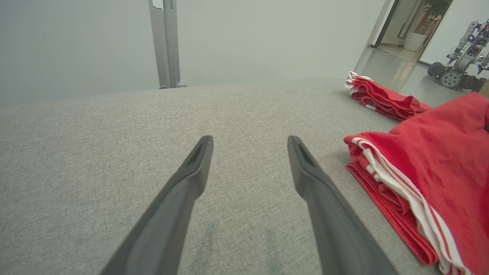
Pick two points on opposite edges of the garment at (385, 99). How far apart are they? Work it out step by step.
Actual span ≈ 4.7 cm
Edge pixels: (380, 112), (390, 90)
Apparent span = √((390 − 380)² + (112 − 90)²) = 24 px
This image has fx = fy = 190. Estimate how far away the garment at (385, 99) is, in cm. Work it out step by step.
Depth = focal length × actual span / apparent span = 190 × 4.7 / 24 = 37.2 cm
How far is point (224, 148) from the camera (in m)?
0.22
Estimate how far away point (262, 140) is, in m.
0.24
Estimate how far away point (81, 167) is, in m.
0.17
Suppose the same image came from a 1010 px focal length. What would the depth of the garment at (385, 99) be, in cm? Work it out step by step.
Depth = focal length × actual span / apparent span = 1010 × 4.7 / 24 = 197.8 cm
